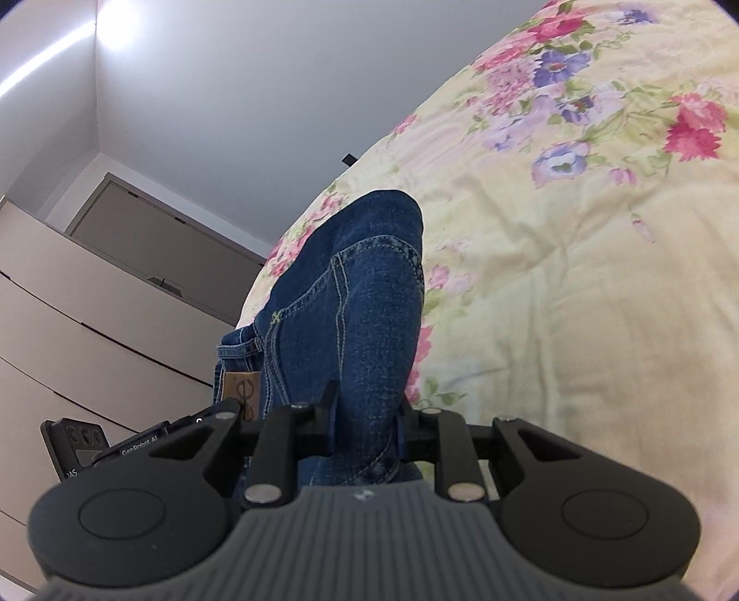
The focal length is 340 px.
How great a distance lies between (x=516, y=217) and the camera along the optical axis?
0.344 m

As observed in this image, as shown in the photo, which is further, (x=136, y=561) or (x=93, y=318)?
(x=93, y=318)

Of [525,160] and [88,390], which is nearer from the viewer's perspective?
[525,160]

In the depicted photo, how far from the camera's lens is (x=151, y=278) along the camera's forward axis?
232.7 cm

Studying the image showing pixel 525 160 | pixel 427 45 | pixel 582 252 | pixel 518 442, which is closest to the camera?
pixel 518 442

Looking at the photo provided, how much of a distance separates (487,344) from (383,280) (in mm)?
219

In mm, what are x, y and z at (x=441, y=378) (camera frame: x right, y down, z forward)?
(80, 70, 353)

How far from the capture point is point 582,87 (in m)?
0.307

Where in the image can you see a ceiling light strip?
(41, 60)

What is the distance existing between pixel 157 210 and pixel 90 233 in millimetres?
656

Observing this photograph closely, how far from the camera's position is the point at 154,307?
5.878ft

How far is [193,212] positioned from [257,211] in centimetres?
62.3

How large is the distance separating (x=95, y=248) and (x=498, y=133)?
282.6cm

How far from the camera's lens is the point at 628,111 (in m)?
0.241

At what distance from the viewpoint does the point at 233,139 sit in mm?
2113

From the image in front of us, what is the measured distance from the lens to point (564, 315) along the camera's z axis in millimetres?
262

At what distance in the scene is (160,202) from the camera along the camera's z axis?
2.557 meters

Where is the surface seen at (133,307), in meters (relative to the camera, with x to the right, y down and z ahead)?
(-1.352, -0.021, 1.700)
